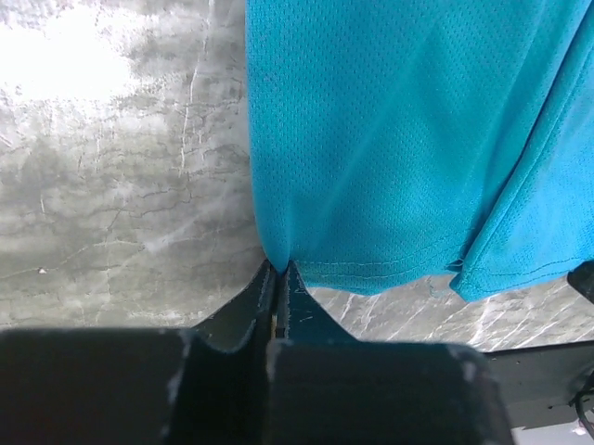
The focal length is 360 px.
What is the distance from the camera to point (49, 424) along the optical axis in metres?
0.029

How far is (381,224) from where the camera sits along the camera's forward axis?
13.8 cm

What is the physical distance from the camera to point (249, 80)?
0.103 m

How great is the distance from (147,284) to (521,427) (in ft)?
1.225

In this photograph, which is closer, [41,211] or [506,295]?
[41,211]

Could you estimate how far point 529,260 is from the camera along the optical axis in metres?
0.165

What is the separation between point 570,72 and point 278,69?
0.311 ft

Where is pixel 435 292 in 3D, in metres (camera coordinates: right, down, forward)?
(0.073, 0.035, 0.188)

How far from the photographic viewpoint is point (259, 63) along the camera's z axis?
0.332 feet

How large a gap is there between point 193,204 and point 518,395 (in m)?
0.306

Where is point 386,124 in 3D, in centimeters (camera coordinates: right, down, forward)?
(3.0, -3.3, 11.8)

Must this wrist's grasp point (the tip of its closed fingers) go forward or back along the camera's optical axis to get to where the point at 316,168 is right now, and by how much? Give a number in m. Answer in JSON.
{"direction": "back", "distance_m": 0.027}

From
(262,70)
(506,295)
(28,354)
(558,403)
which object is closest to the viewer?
(28,354)

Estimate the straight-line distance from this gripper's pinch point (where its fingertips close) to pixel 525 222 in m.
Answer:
0.104

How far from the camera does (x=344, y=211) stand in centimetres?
13.4

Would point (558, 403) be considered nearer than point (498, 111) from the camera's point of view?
No

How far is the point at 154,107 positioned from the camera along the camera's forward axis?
0.344 ft

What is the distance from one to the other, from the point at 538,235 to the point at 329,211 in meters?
0.099

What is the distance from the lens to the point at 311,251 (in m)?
0.142

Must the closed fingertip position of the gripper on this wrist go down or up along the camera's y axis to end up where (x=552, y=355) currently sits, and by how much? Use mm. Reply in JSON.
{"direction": "down", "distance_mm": 78}

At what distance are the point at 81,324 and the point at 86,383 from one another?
140mm

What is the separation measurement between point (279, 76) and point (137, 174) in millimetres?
54

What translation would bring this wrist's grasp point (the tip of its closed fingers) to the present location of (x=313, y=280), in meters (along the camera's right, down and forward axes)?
(0.013, 0.005, 0.000)

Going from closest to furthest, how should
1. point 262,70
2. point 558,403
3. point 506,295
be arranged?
point 262,70
point 506,295
point 558,403

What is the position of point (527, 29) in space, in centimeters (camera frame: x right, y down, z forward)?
(6.9, -5.8, 10.7)

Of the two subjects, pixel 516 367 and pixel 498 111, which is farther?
pixel 516 367

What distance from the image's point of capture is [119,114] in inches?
4.09
